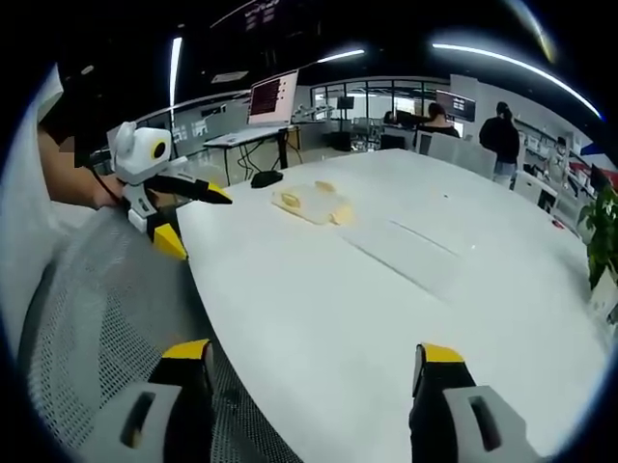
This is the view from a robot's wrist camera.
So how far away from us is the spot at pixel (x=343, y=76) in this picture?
413.4 centimetres.
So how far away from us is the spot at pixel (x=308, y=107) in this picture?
480.8 centimetres.
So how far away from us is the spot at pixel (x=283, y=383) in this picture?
15.2 centimetres.
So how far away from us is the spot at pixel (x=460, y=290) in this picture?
21.4 centimetres.
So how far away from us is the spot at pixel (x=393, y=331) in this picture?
18.7 centimetres.
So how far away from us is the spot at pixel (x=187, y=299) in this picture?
25.7 centimetres.
